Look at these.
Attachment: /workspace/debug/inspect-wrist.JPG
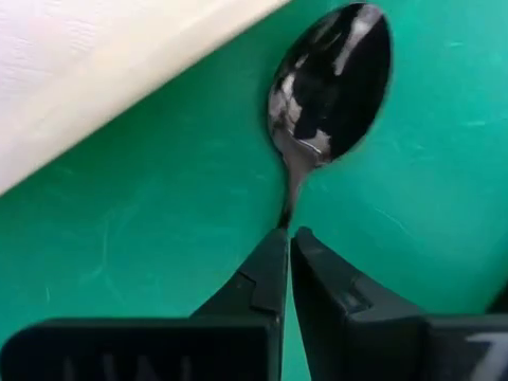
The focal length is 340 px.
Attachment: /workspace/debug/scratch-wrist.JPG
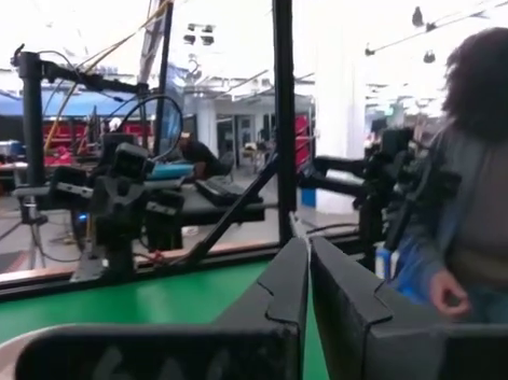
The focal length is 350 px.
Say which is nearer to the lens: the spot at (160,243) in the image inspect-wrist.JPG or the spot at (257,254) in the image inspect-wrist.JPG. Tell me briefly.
Should be the spot at (257,254) in the image inspect-wrist.JPG.
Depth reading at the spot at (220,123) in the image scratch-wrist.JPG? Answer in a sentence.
The depth is 4.493 m.
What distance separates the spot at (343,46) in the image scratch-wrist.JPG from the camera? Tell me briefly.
Close to 3.538 m.
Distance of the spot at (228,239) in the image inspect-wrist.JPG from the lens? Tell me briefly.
Roughly 0.121 m.
